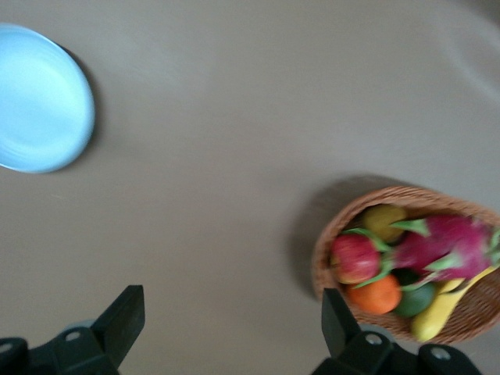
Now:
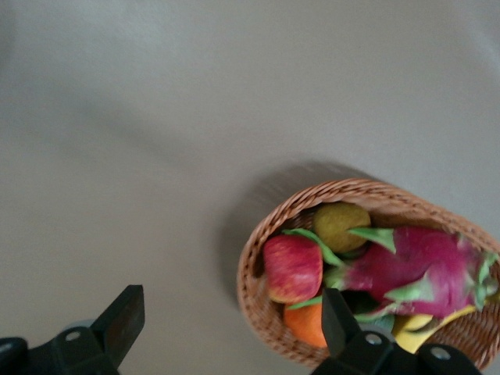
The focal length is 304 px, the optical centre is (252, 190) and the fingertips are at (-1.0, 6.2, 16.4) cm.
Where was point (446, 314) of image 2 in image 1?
[473, 275]
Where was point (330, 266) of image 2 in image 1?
[381, 252]
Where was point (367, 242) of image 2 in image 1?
[405, 231]
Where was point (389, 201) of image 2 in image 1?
[417, 199]
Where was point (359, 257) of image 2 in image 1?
[401, 243]
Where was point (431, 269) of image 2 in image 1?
[457, 244]
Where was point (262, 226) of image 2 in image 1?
[328, 230]
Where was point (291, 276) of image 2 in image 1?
[356, 263]
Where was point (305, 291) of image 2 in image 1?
[367, 272]
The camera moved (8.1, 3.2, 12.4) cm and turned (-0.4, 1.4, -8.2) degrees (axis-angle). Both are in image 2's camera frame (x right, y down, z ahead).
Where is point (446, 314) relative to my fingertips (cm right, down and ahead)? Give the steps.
Same point in image 1: (473, 275)
Lens distortion: small
With the camera's turn undone = (473, 275) rotated by (0.4, -1.4, 8.2) degrees = (448, 301)
Shift in y = 301 - 314 = -13 px
Pixels from centre = 301 - 190 = 111 px
Depth = (focal length * move down - pixels from centre * move ahead) / shift = (304 * 3.2 - 111 * 12.4) / (-13) = (972.8 - 1376.4) / (-13) = -403.6 / (-13) = 31.0 cm
Right of the camera ≈ 20.0 cm
Down from the camera ≈ 12.8 cm
From the fingertips = (right, down, depth) - fingertips = (20.0, 12.8, 31.0) - (-1.0, 6.2, 16.4) = (21.0, 6.6, 14.6) cm
Would closing now pinch that exact spot? no
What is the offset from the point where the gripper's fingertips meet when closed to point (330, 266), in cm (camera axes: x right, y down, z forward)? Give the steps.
Same point in image 1: (381, 252)
Lens distortion: small
With the camera's turn undone = (381, 252) rotated by (0.4, -1.4, 8.2) degrees = (362, 266)
Shift in x = 362 - 330 = 32 px
Pixels from centre = 362 - 252 = 110 px
Depth = (focal length * move right - pixels from centre * move ahead) / shift = (304 * 8.1 - 110 * 12.4) / 32 = (2462.4 - 1364) / 32 = 1098.4 / 32 = 34.3 cm
Right of the camera = (x - centre x) * depth / focal length = (330 - 252) * 34.3 / 304 = 8.8 cm
Down from the camera = (y - centre y) * depth / focal length = (266 - 190) * 34.3 / 304 = 8.6 cm
From the fingertips = (right, down, depth) - fingertips = (8.8, 8.6, 34.3) - (-1.0, 6.2, 16.4) = (9.8, 2.4, 17.9) cm
Would closing now pinch that exact spot? no
